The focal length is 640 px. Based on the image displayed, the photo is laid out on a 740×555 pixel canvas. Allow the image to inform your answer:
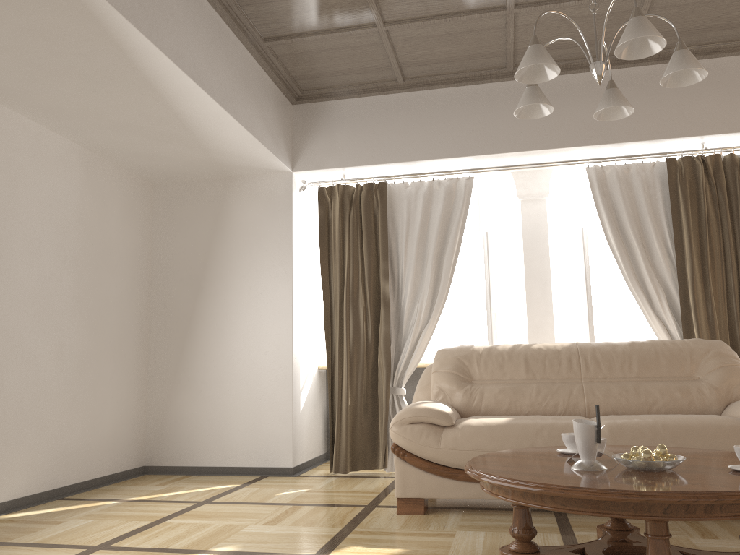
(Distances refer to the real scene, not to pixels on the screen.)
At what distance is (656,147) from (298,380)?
315 cm

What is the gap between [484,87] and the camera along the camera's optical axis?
479cm

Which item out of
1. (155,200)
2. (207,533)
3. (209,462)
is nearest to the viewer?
(207,533)

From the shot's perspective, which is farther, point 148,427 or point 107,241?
point 148,427

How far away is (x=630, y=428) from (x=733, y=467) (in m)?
1.07

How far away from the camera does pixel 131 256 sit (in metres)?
4.91

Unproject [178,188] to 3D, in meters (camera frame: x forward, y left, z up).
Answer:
(5.21, 1.55, 0.72)

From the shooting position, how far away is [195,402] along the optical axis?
16.1ft

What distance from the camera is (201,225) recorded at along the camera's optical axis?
5.12 m

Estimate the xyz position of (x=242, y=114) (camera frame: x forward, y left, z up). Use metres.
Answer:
(4.09, 0.81, 1.04)

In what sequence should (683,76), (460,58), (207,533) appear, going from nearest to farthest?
(683,76), (207,533), (460,58)

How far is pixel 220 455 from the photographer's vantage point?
481 centimetres

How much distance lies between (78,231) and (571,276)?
3856 millimetres

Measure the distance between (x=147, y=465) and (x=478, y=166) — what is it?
3.44 m

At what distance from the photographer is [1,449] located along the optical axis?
11.7 ft

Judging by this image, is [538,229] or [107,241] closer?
[107,241]

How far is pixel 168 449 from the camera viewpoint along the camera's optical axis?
193 inches

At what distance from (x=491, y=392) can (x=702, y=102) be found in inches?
100

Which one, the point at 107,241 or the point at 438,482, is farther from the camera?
the point at 107,241

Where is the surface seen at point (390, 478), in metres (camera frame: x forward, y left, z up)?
(4.50, -0.14, -1.41)

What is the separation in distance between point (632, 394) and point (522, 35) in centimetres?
238

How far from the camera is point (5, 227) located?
3675 millimetres

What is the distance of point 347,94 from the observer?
4.95 m
